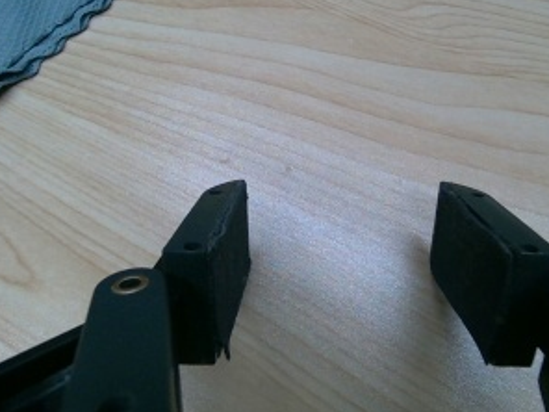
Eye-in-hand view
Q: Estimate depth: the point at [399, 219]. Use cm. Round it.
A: The point at [399, 219] sits about 11 centimetres away.
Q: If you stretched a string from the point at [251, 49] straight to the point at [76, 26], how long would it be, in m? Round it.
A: approx 0.07 metres
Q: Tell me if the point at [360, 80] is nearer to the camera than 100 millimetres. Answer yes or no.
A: no
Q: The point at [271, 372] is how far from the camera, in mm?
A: It's 95 millimetres away.
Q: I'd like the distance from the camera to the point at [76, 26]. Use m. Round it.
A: 0.16 metres from the camera.
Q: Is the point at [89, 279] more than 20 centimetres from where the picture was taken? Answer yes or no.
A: no
